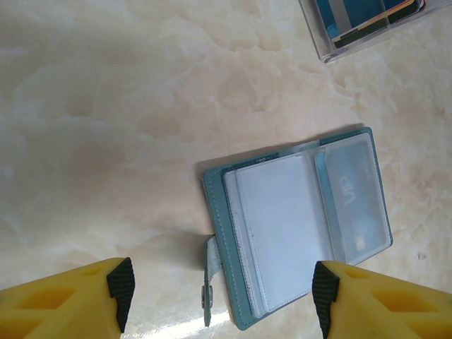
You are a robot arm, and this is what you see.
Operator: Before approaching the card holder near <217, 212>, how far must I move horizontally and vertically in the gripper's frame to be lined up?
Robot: 3 mm left, 23 mm down.
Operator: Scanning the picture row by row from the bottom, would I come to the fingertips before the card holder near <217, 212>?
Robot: Yes.
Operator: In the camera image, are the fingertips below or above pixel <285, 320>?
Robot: Above.
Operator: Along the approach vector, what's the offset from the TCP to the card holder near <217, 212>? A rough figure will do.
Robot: 69 mm.
